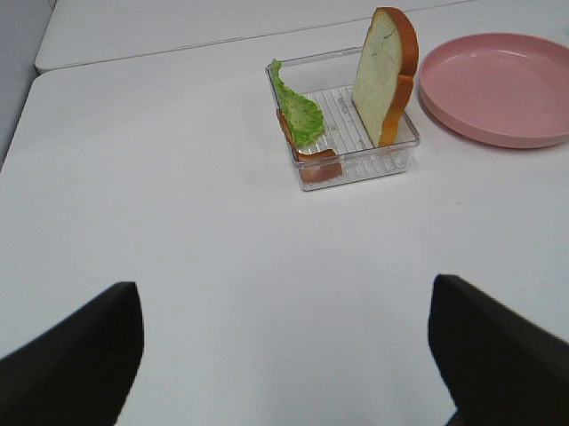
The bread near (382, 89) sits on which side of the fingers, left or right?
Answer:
To center on the bread near (382, 89), the arm must translate right.
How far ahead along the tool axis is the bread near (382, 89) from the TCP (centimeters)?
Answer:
The approach depth from the fingertips to the bread near (382, 89) is about 37.9 centimeters.
